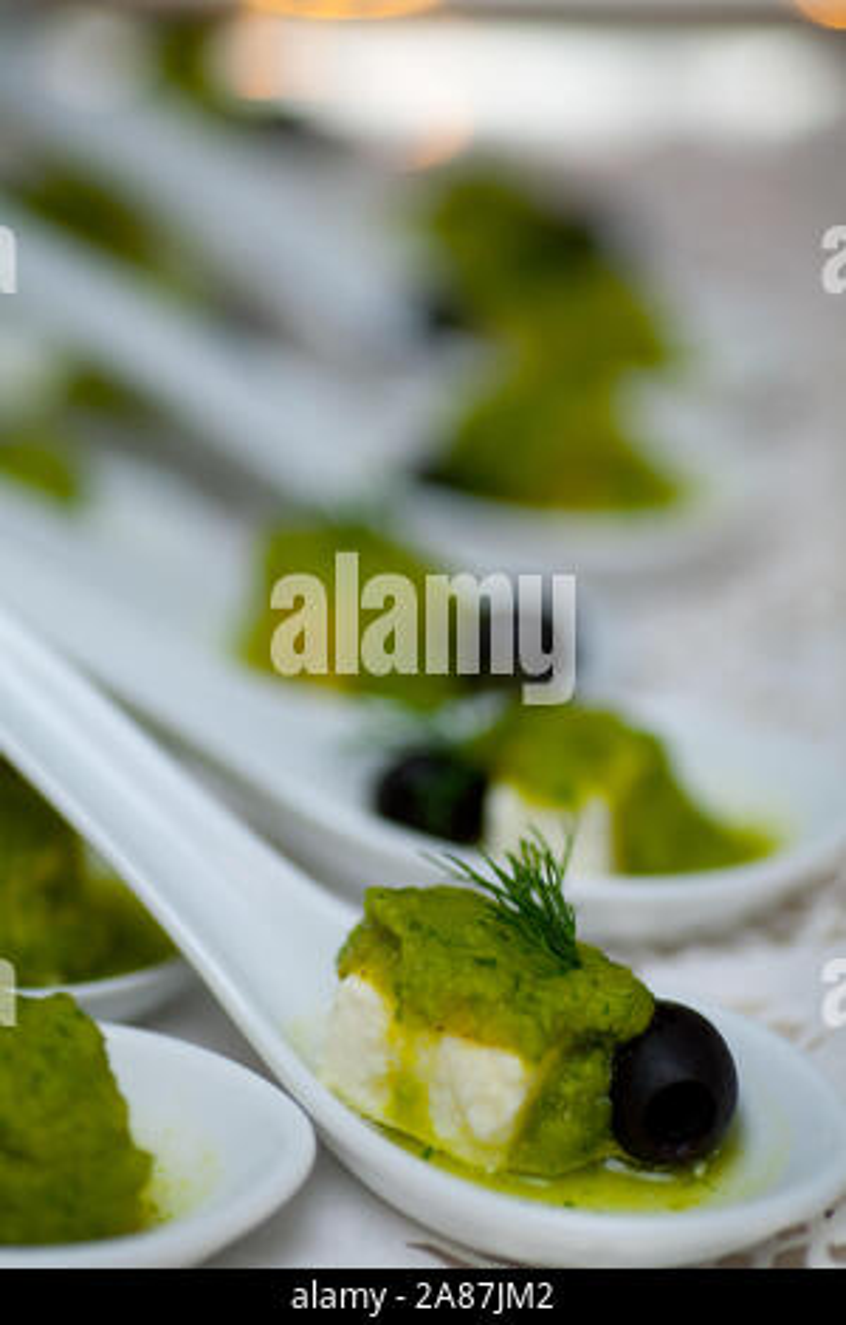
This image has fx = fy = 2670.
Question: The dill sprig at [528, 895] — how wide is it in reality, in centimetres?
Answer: about 1.1 centimetres

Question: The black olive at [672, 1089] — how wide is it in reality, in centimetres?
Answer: about 1.6 centimetres

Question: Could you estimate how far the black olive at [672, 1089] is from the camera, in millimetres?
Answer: about 265 millimetres

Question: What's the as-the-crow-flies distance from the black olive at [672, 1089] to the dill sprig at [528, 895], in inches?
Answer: about 1.0 inches

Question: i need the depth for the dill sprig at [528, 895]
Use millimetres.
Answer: about 278 millimetres

